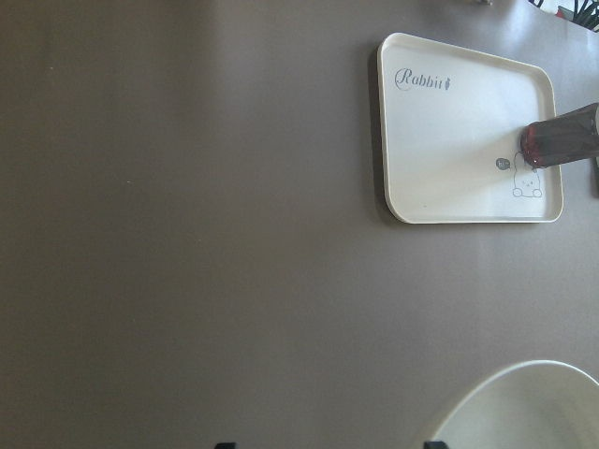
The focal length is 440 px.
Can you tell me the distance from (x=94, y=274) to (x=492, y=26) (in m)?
0.589

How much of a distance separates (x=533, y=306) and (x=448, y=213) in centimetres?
19.0

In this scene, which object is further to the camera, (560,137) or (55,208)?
(560,137)

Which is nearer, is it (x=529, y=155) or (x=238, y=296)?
(x=238, y=296)

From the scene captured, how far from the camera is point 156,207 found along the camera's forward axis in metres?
0.376

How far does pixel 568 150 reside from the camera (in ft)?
1.804

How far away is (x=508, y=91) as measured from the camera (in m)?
0.598

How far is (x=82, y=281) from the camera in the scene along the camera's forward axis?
1.134ft

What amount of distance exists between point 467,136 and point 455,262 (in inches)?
6.40

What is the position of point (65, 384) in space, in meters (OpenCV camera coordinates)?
(-0.180, 0.122, 0.334)

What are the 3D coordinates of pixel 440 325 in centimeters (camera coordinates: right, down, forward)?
(16.4, 11.6, 50.8)

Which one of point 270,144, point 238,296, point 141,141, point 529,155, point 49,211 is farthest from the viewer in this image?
point 529,155

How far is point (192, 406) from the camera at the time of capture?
0.375 metres

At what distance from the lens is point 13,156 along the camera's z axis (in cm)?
33.2

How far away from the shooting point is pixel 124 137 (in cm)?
37.0

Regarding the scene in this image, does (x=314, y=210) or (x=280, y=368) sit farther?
(x=314, y=210)

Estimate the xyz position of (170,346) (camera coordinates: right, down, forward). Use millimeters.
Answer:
(-110, 102, 371)

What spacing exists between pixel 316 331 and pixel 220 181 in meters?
0.176

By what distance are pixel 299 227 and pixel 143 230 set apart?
14.9 cm

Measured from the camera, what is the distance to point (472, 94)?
22.23 inches

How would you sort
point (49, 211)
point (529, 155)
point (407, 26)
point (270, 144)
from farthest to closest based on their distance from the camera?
point (529, 155)
point (407, 26)
point (270, 144)
point (49, 211)

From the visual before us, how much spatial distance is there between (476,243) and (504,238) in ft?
0.172

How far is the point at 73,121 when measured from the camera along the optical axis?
13.89 inches
